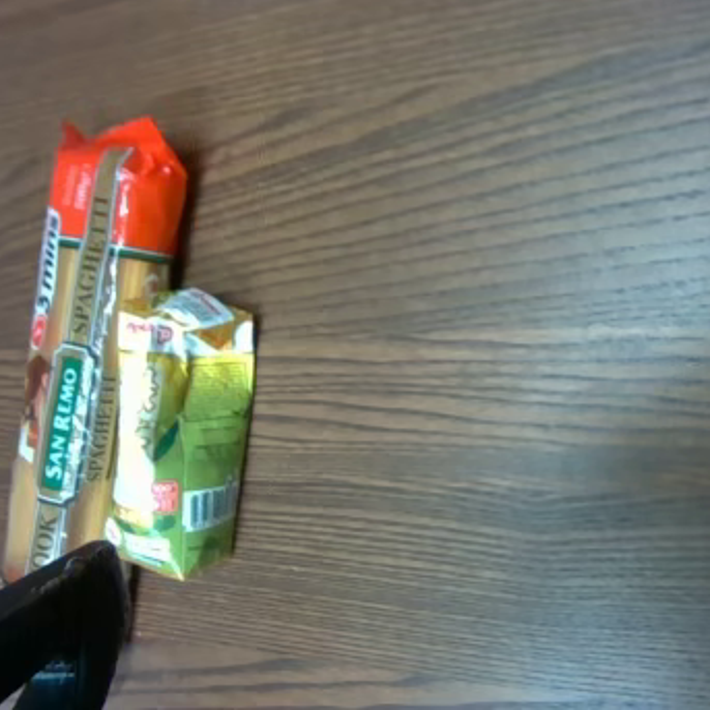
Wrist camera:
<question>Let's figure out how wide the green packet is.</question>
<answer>59 millimetres.</answer>
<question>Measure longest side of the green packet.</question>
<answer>137 millimetres.</answer>
